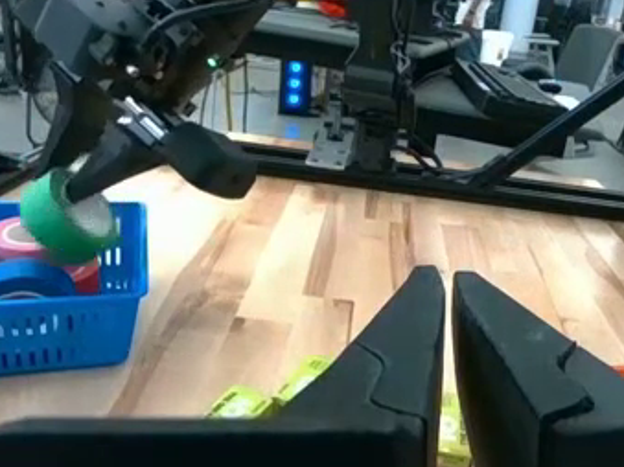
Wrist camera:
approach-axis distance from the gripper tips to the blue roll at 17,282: 23.3 cm
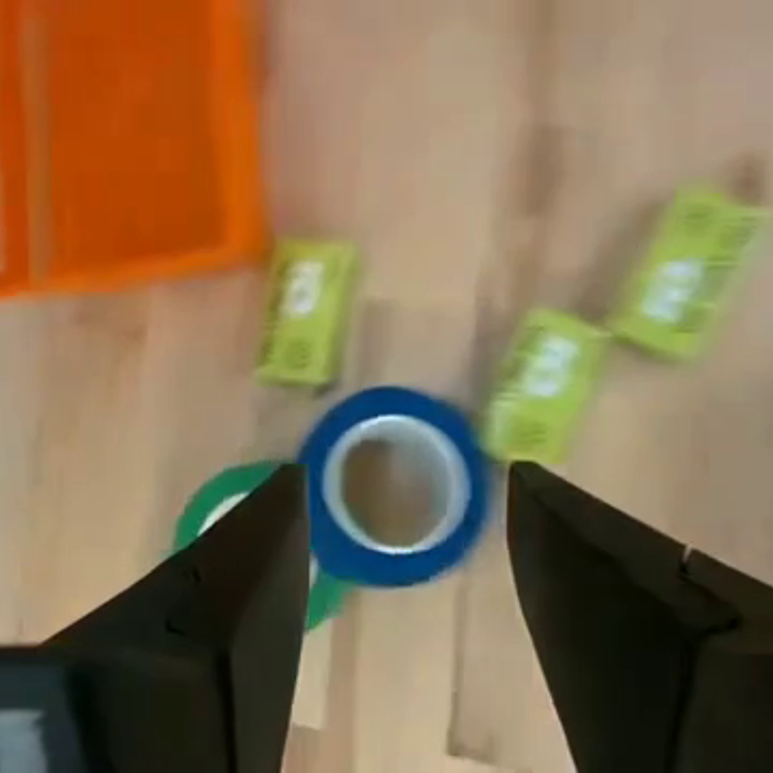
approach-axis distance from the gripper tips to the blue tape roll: 12.4 cm
